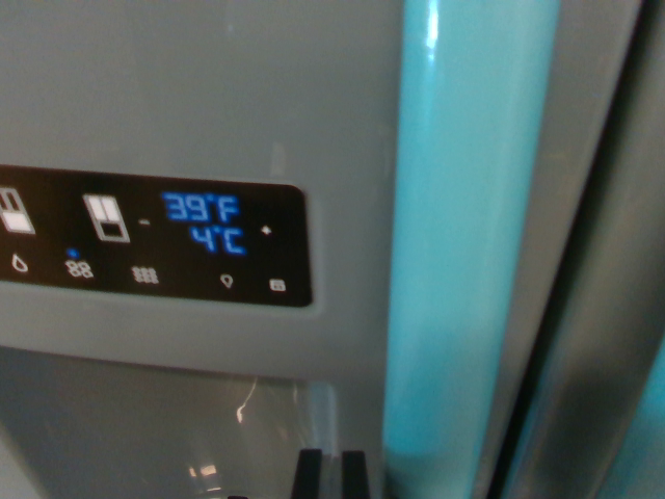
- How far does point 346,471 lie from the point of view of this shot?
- 13.2 cm.
